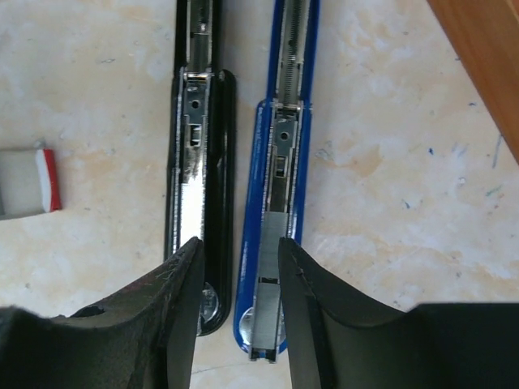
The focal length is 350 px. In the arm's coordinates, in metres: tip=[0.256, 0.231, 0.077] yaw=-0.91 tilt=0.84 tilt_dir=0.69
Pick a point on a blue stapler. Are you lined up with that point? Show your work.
Blue stapler: at (283, 162)
Spot straight below the gripper: (247, 231)
Offset right in the image ≈ 0.019 m
Offset up in the image ≈ 0.038 m
Image right, in the arm's axes = (cos(yaw), sin(yaw)) = (cos(-0.91), sin(-0.91)) = (0.614, -0.790)
Image up, in the arm's axes = (-sin(yaw), cos(yaw)) = (0.790, 0.614)
Move = offset right × image right + offset up × image up = 0.019 × (0.614, -0.790) + 0.038 × (0.790, 0.614) = (0.042, 0.008) m
Target = tip + move = (0.256, 0.231) + (0.042, 0.008) = (0.298, 0.239) m
Distance to move = √(0.042² + 0.008²) = 0.043 m
Lined up (within 0.02 m)? 0.043 ≥ 0.02, so no
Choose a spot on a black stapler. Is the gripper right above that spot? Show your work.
Black stapler: at (196, 162)
Spot straight below the gripper: (247, 231)
Offset right in the image ≈ -0.025 m
Offset up in the image ≈ 0.037 m
Image right, in the arm's axes = (cos(yaw), sin(yaw)) = (cos(-0.91), sin(-0.91)) = (0.614, -0.790)
Image up, in the arm's axes = (-sin(yaw), cos(yaw)) = (0.790, 0.614)
Move = offset right × image right + offset up × image up = -0.025 × (0.614, -0.790) + 0.037 × (0.790, 0.614) = (0.014, 0.042) m
Target = tip + move = (0.256, 0.231) + (0.014, 0.042) = (0.270, 0.273) m
Distance to move = √(0.014² + 0.042²) = 0.044 m
Lined up (within 0.02 m)? 0.044 ≥ 0.02, so no
